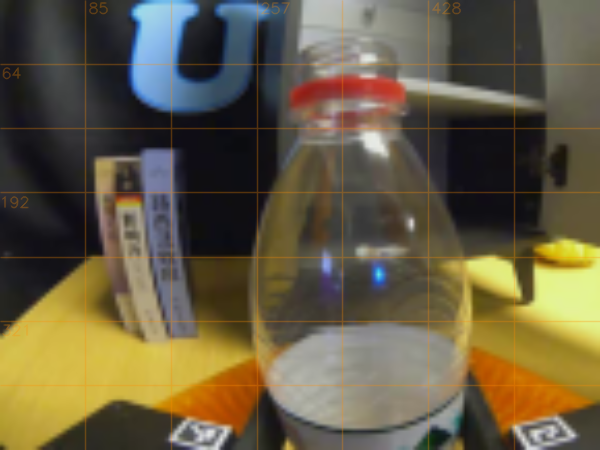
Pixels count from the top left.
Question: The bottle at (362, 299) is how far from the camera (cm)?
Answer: Approx. 7.4 cm.

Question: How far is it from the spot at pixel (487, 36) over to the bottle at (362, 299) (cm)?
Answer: Approx. 61.9 cm.

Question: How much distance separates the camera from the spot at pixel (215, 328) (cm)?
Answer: Approx. 45.6 cm.

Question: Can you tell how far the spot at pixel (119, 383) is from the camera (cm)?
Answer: Approx. 31.8 cm.

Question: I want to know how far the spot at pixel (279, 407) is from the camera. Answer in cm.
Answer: Approx. 8.7 cm.

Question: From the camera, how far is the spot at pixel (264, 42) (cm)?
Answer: Approx. 66.9 cm.

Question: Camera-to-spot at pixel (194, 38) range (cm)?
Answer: Approx. 62.9 cm.

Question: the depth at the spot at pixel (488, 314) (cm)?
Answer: Approx. 43.8 cm.

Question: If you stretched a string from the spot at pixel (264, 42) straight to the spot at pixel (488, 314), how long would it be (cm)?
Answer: Approx. 74.1 cm.

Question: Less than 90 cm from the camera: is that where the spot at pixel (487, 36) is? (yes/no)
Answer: Yes.

